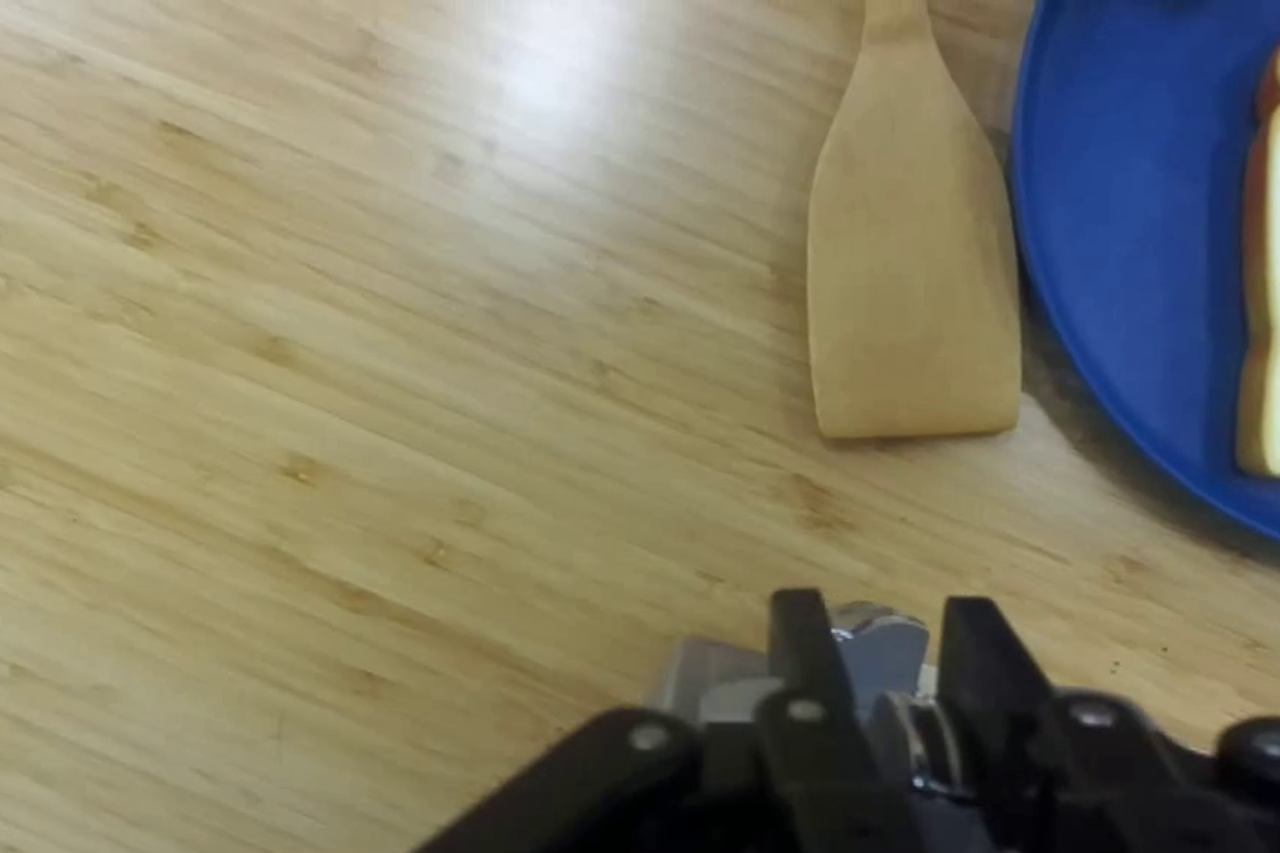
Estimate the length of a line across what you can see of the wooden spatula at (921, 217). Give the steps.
Actual size ~ 5.9 cm
Endpoints: (807, 223), (1008, 213)
Size in the image = sqrt((1008 - 807)**2 + (223 - 213)**2) = 201 px
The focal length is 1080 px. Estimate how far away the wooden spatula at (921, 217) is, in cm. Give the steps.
Distance from the camera = focal length * actual size / size in the image = 1080 * 5.9 / 201 = 31.7 cm
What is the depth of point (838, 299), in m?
0.32
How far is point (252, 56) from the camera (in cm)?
32.8
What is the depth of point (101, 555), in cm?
33.9
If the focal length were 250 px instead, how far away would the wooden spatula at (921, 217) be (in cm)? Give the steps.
Distance from the camera = focal length * actual size / size in the image = 250 * 5.9 / 201 = 7.3 cm
